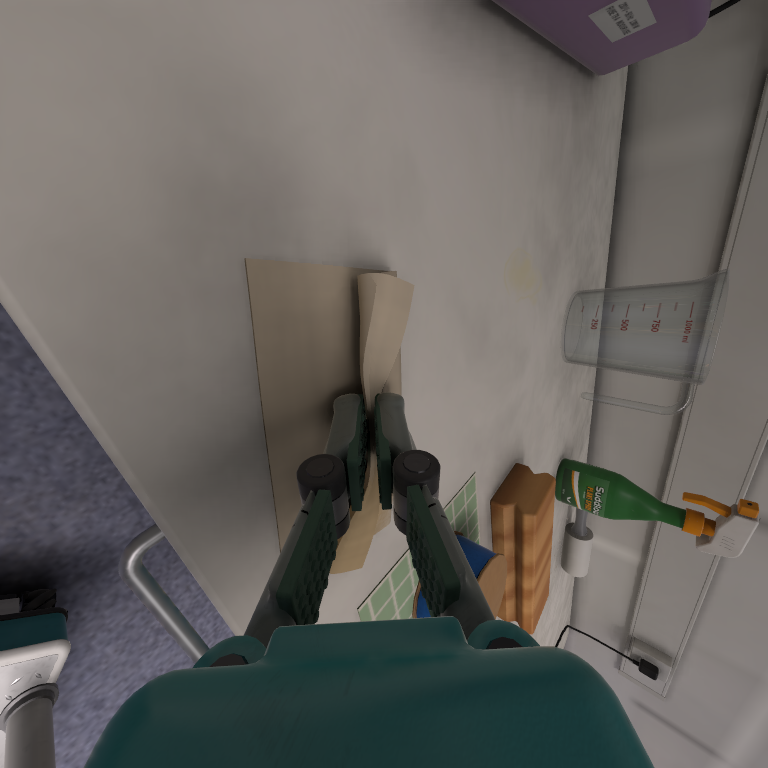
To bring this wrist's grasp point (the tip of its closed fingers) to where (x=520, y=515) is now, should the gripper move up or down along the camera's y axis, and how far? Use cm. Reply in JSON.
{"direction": "down", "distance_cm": 10.6}

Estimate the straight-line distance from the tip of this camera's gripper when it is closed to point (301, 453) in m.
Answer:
0.033

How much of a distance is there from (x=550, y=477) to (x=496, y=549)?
0.099 m

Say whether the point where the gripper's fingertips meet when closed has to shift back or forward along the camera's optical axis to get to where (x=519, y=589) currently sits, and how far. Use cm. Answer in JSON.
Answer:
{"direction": "forward", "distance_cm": 22.5}

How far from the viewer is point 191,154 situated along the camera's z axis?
9.6cm

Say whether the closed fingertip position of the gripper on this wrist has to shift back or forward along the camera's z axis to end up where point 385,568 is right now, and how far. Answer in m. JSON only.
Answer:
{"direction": "forward", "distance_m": 0.073}

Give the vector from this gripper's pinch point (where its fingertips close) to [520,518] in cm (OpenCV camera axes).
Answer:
(13.9, 11.0, 17.6)

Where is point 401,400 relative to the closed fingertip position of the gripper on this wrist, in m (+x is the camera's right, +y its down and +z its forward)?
(0.013, -0.014, 0.000)

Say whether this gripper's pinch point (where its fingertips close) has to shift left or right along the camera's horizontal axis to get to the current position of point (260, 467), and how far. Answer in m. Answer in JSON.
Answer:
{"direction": "left", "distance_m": 0.044}

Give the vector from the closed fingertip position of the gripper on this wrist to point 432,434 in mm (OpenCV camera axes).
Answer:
(40, 14, 89)

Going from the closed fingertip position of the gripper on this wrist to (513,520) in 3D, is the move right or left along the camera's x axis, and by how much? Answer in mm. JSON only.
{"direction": "right", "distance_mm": 138}

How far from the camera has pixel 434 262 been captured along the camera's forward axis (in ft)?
0.634

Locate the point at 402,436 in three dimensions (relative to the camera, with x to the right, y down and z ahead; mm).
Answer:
(7, 19, 113)

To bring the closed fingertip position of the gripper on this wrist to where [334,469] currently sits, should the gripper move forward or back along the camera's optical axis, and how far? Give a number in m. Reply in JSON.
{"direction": "back", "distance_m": 0.037}

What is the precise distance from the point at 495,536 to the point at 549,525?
0.205 feet

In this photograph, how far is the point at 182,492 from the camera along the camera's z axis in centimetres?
10.9

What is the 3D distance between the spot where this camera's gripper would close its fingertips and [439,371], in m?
0.098

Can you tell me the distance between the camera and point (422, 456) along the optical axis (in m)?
0.101

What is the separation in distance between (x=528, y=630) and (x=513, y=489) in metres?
0.193

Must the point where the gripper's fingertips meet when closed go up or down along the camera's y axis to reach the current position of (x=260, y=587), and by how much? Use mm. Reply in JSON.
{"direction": "down", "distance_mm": 67}
